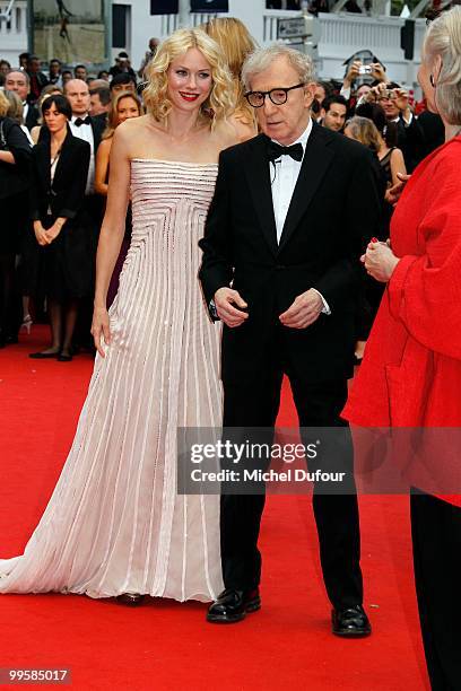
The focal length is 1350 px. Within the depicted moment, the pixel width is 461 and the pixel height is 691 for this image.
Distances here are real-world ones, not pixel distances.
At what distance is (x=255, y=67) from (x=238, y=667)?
1831mm

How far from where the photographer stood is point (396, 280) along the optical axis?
10.1ft

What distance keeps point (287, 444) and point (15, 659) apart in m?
2.80

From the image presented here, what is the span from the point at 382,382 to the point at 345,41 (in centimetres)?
3670

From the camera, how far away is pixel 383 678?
3.99 meters

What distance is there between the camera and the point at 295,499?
628cm

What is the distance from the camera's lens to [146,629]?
4406 mm

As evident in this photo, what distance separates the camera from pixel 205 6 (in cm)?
2067

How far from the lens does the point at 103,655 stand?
4133mm

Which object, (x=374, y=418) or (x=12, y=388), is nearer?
(x=374, y=418)

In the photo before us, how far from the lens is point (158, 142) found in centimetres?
473

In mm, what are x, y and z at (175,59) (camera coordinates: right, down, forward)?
(-187, -976, 4602)

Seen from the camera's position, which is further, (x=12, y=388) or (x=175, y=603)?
(x=12, y=388)

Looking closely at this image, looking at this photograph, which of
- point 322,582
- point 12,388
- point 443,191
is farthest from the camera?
point 12,388

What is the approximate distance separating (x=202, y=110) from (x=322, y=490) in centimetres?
146

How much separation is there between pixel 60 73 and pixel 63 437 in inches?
711

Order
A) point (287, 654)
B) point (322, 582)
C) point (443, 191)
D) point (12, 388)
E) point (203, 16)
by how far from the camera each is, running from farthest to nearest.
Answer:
point (203, 16) → point (12, 388) → point (322, 582) → point (287, 654) → point (443, 191)

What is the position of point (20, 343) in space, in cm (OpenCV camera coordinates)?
(-175, -1, 1128)

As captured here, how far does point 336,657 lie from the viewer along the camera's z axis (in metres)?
4.14

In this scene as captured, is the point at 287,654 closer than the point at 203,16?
Yes

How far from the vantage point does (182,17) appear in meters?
22.4

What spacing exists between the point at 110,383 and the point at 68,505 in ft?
1.51

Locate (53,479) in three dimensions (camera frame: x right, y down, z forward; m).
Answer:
(-0.85, 0.65, 6.51)
